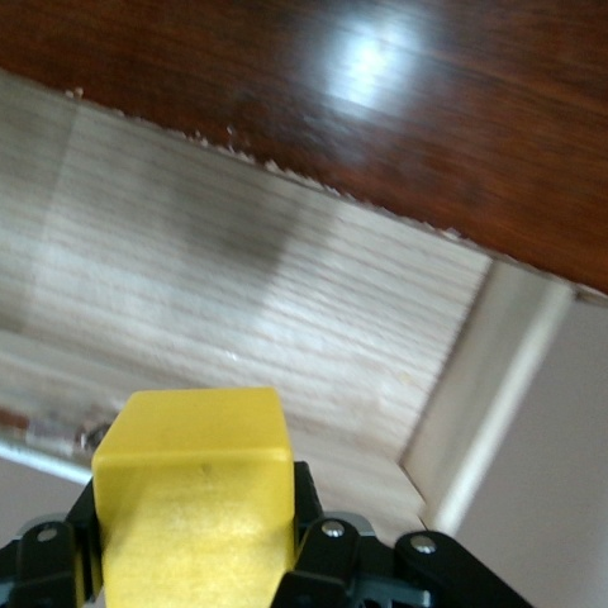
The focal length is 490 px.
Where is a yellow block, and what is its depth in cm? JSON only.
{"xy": [191, 465], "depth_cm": 11.8}
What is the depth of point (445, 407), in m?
0.259
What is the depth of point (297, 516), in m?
0.123
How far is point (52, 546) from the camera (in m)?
0.109
